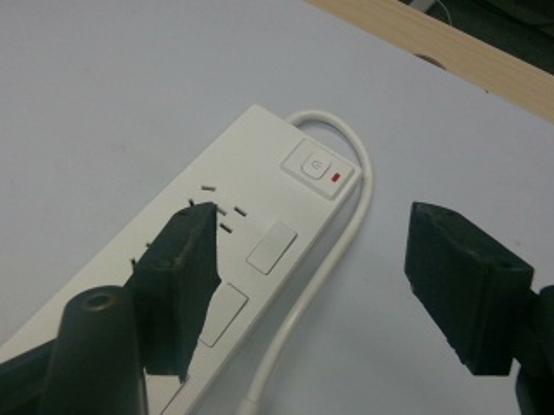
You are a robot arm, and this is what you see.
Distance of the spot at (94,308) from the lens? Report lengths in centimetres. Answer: It's about 6.5 centimetres away.
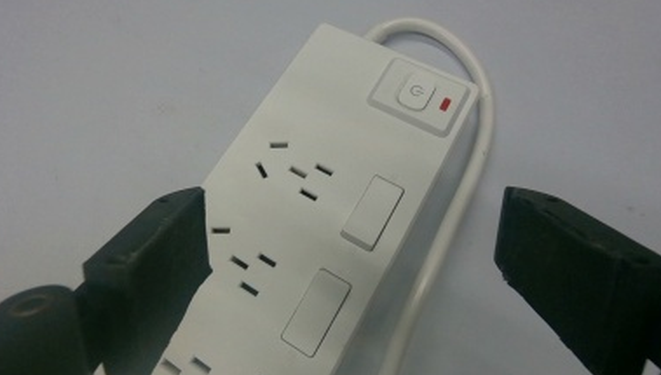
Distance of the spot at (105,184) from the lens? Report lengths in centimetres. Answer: It's about 18.9 centimetres away.
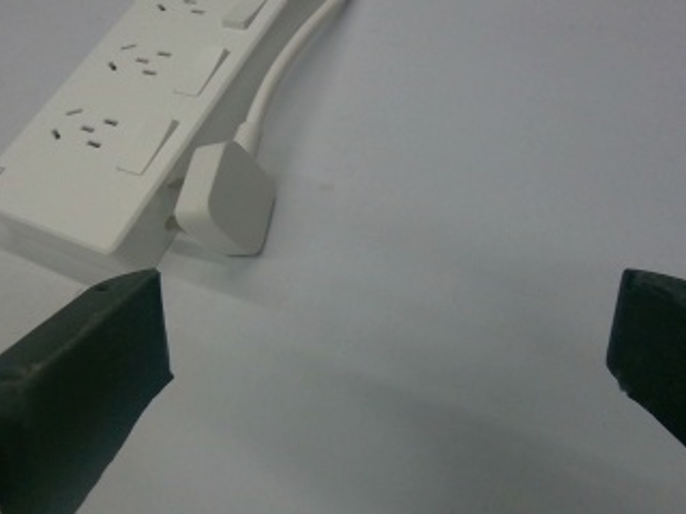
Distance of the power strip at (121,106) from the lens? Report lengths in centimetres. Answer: It's about 20.9 centimetres away.
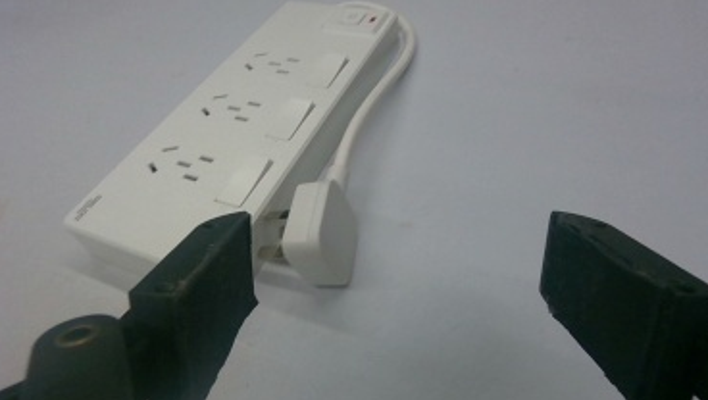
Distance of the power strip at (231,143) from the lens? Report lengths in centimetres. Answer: It's about 20.9 centimetres away.
